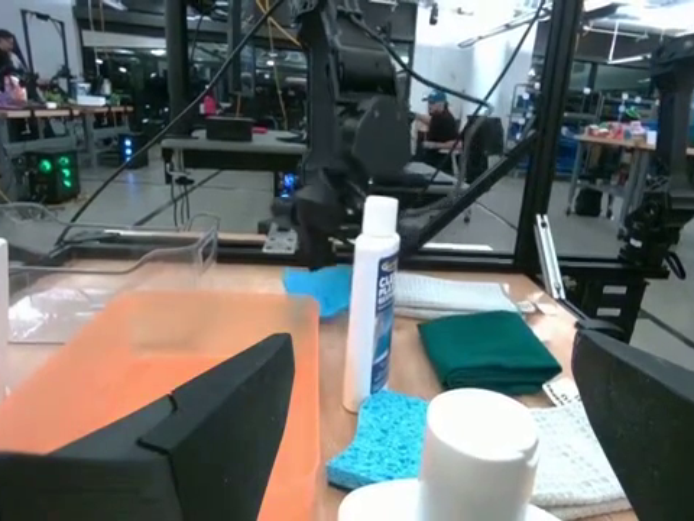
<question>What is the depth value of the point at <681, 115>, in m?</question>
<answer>0.689 metres or so.</answer>
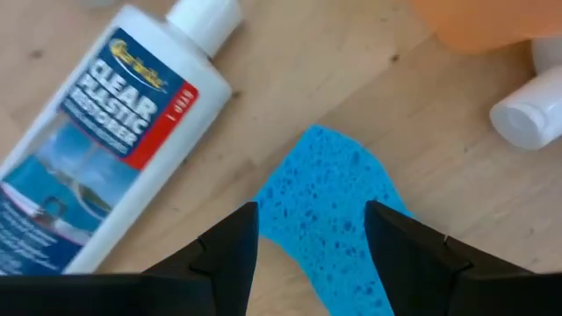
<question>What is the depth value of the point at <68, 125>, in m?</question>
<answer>0.123 metres or so.</answer>
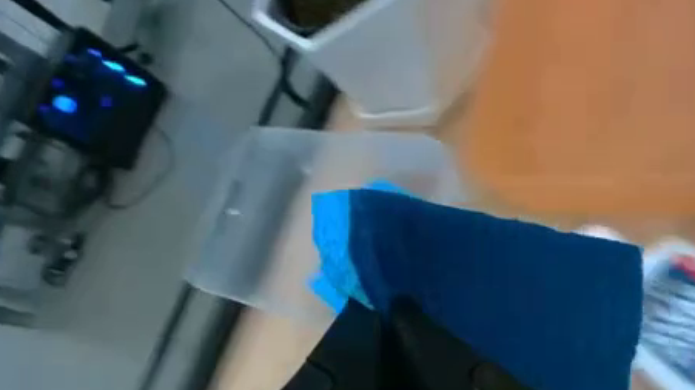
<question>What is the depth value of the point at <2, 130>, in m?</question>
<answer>2.011 metres or so.</answer>
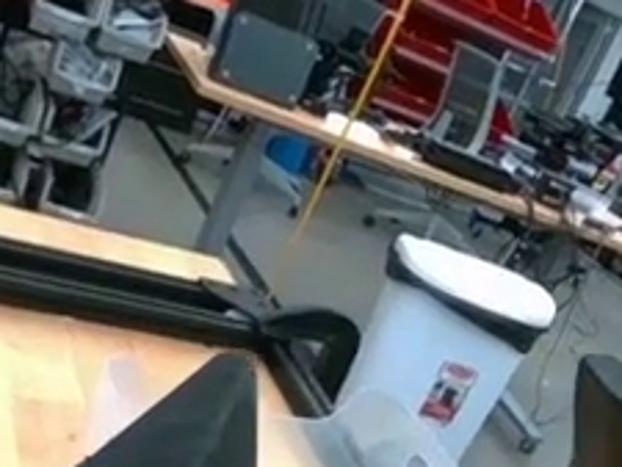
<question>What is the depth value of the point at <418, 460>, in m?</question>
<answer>0.510 metres or so.</answer>
